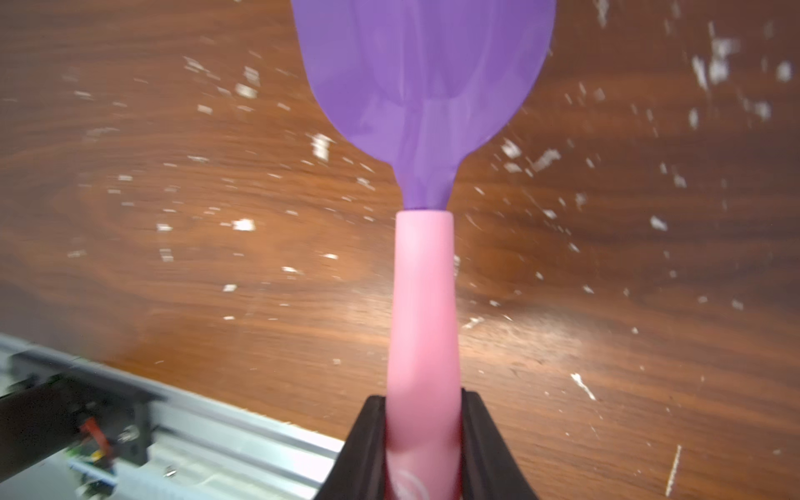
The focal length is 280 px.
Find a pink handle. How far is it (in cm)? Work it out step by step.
Location: (423, 379)
Endpoints: (389, 355), (458, 355)
Size in the image = 458 − 389 = 69 px
Real size ≈ 1.9 cm
Depth = focal length × real size / size in the image = 280 × 1.9 / 69 = 7.7 cm
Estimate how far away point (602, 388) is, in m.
0.156
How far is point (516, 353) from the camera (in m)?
0.168
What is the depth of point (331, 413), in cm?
20.9
